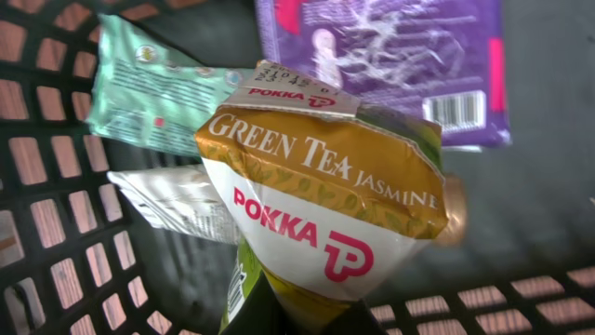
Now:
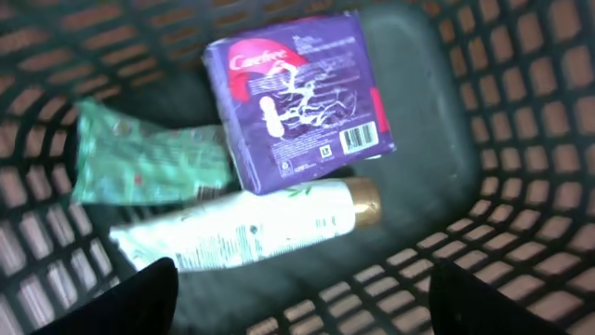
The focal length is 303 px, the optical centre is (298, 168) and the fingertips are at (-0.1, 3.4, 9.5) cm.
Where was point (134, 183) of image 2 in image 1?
[154, 123]
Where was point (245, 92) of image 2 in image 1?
[296, 19]
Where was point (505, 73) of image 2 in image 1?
out of view
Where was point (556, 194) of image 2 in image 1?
out of view
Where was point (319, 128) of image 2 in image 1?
[394, 88]
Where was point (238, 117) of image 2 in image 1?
[280, 53]
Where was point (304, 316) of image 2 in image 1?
out of view
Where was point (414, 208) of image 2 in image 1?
[517, 233]
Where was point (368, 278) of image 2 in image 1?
[425, 313]
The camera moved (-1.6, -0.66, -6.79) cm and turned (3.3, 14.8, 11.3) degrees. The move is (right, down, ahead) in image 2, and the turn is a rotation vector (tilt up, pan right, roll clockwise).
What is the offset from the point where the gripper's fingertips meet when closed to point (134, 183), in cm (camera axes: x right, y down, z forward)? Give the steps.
Same point in image 1: (154, 123)
Lens distortion: small
Without the rotation = (154, 123) rotated by (-3.3, -14.8, -11.3) degrees = (37, 177)
Disparity in x = 37 - 134 = -97 px
Pixels from centre = 37 - 298 = -261 px
Depth = (focal length × move right - pixels from centre × move ahead) / disparity = (303 × (-1.6) - (-261) × (-6.79)) / (-97) = (-484.8 - 1772.19) / (-97) = -2256.99 / (-97) = 23.3 cm
Right of the camera ≈ -12.8 cm
Down from the camera ≈ 1.2 cm
Offset = (right, down, depth) - fingertips = (-12.8, 1.2, 23.3) - (-0.1, 3.4, 9.5) = (-12.7, -2.2, 13.8) cm
Would closing now pinch that exact spot? no
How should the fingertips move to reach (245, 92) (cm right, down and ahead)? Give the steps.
Same point in image 1: (296, 19)
Lens distortion: small
Without the rotation = (296, 19) rotated by (-3.3, -14.8, -11.3) degrees = (189, 45)
Disparity in x = 189 - 245 = -56 px
Pixels from centre = 189 - 298 = -109 px
Depth = (focal length × move right - pixels from centre × move ahead) / disparity = (303 × (-1.6) - (-109) × (-6.79)) / (-56) = (-484.8 - 740.11) / (-56) = -1224.91 / (-56) = 21.9 cm
Right of the camera = (x - centre x) × depth / focal length = (245 - 298) × 21.9 / 303 = -3.8 cm
Down from the camera = (y - centre y) × depth / focal length = (92 - 168) × 21.9 / 303 = -5.5 cm
Offset = (right, down, depth) - fingertips = (-3.8, -5.5, 21.9) - (-0.1, 3.4, 9.5) = (-3.7, -8.9, 12.4) cm
Would closing now pinch that exact spot? no
